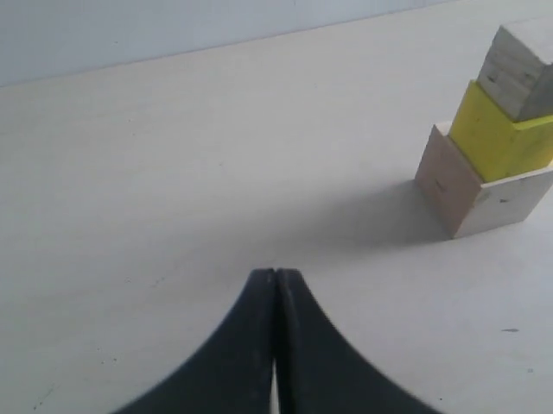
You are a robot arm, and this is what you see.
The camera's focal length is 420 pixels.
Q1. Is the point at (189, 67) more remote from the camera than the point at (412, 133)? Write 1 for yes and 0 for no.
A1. 1

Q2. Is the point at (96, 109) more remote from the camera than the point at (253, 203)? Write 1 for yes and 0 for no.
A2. 1

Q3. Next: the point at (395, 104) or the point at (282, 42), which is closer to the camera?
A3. the point at (395, 104)

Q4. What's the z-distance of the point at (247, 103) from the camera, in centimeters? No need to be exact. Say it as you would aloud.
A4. fifty-four centimetres

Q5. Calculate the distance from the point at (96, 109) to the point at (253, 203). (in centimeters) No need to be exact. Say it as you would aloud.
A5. twenty-five centimetres

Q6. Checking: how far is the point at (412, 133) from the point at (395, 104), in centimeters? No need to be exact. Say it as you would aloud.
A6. five centimetres

